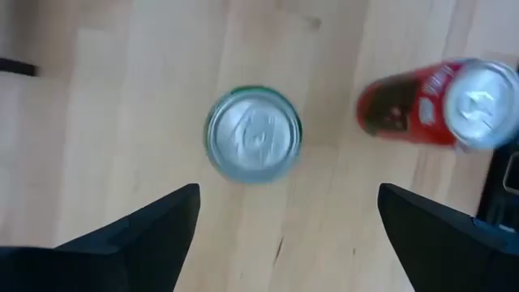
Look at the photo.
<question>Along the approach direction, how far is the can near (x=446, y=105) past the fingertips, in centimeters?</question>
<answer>7.0 cm</answer>
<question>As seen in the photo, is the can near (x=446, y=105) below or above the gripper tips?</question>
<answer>above</answer>
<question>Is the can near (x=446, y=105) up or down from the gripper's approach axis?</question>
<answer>up</answer>
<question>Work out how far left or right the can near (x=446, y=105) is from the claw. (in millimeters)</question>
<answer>right by 108 mm</answer>
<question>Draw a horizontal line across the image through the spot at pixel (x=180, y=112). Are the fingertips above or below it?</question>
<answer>below</answer>
